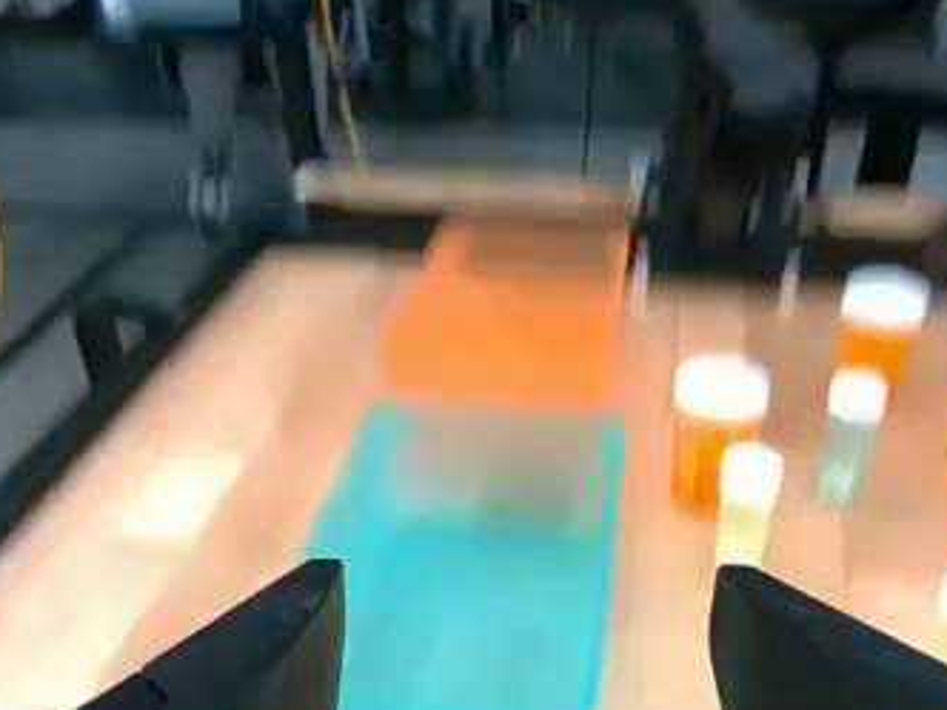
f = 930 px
Straight-line range from the fingertips to the orange bin near column 503, row 332: 17.2 inches.
Ignoring sideways offset, the teal bin near column 472, row 517 is ahead of the fingertips along the tool axis by 14.0 inches.
